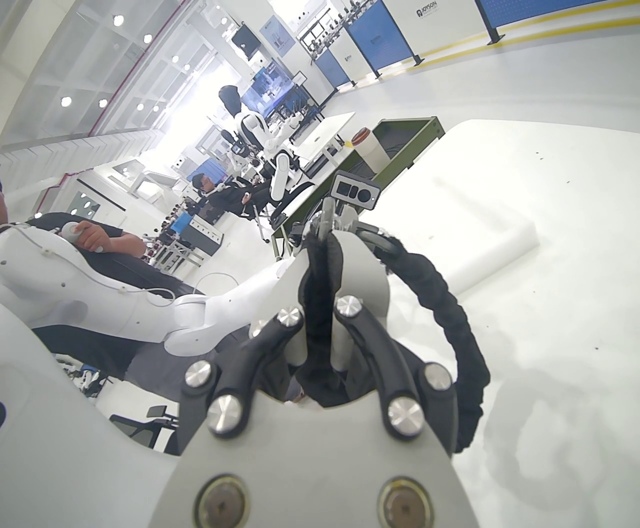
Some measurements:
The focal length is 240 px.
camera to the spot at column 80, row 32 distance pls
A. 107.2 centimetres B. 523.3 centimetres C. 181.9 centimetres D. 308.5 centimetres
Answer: D
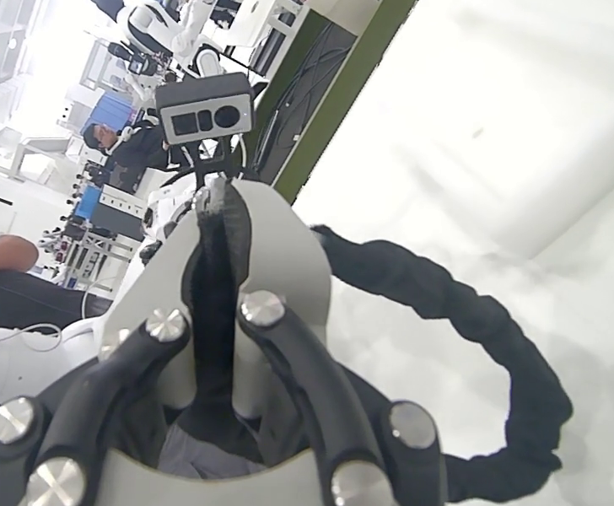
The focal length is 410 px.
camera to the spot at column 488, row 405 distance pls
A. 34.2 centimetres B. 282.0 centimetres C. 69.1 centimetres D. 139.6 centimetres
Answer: A
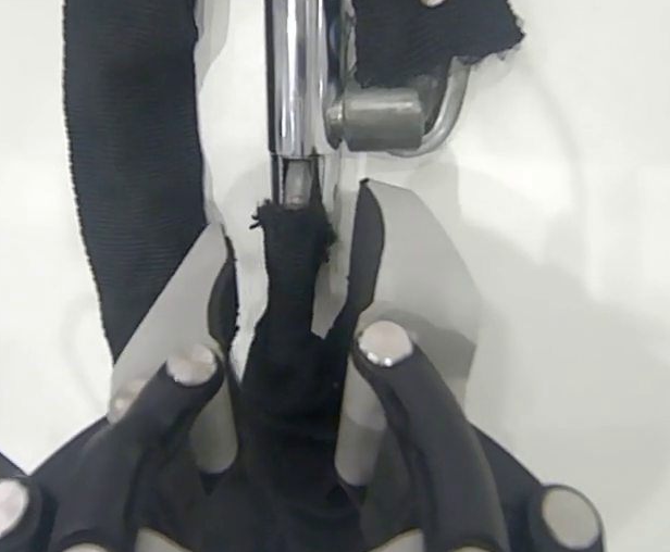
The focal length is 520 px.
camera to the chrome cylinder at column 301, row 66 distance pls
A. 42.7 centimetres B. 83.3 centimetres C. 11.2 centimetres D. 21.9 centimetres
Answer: C
